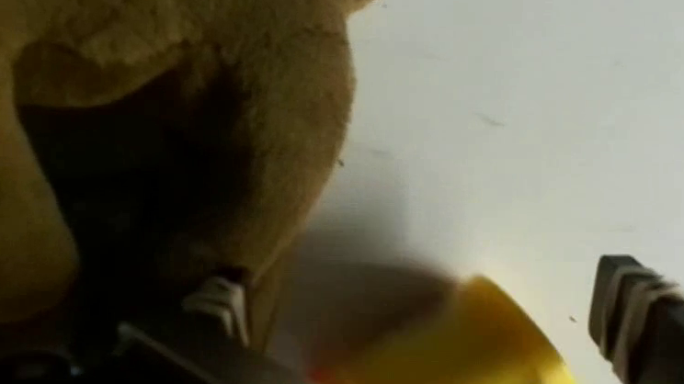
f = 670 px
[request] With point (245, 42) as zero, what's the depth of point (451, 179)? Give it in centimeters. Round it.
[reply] 6cm.
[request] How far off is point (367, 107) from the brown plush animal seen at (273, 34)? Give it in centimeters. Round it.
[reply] Just about 5cm.
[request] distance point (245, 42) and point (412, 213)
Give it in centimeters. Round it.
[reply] Around 8cm.
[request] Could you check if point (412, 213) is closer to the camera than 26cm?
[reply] Yep
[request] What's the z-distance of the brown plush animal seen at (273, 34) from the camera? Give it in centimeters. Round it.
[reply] About 13cm.
